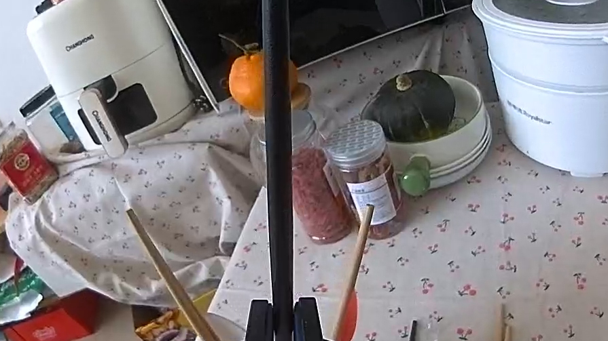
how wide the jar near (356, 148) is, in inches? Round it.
2
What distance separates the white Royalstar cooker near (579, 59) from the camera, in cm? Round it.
29
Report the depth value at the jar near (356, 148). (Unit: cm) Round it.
38
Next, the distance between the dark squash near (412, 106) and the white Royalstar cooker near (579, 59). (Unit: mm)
192
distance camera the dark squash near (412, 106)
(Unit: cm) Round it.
44
